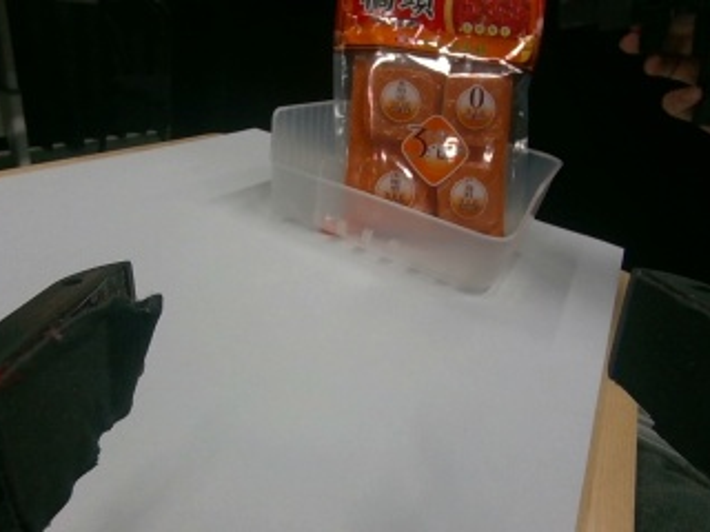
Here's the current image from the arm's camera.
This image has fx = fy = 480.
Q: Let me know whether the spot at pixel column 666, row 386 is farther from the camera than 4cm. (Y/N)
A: Y
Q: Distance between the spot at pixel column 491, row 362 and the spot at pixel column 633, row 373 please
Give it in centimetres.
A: 22.9cm
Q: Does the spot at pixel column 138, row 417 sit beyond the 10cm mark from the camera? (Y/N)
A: Y
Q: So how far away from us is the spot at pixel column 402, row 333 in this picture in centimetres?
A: 32.3cm
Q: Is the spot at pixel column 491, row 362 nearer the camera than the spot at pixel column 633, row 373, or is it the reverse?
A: the spot at pixel column 633, row 373
